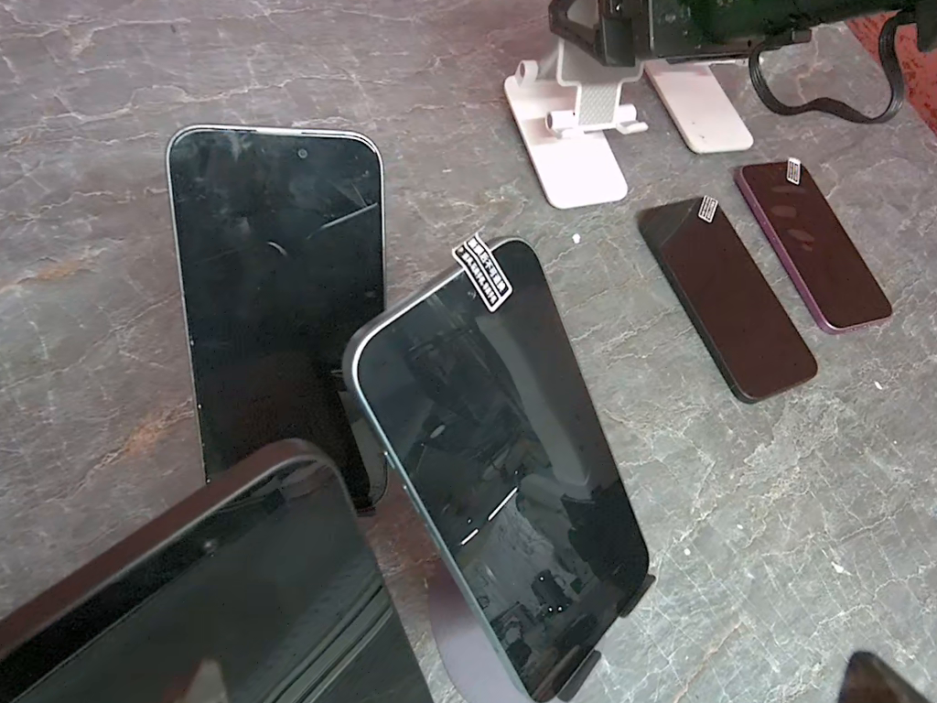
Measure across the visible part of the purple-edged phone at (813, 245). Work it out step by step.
True span: about 14.6 cm
Opposite edges: (764, 163), (862, 327)
Span in pixels = sqrt((862 - 764)^2 + (327 - 163)^2) = 191 px
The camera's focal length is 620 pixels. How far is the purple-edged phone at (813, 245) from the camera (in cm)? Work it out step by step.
Distance from the camera = focal length * true span / span in pixels = 620 * 14.6 / 191 = 47.4 cm
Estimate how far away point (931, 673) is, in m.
0.34
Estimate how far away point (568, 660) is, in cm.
22.7
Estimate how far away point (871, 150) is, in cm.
58.2
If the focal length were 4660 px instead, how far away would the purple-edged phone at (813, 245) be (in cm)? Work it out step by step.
Distance from the camera = focal length * true span / span in pixels = 4660 * 14.6 / 191 = 356.2 cm
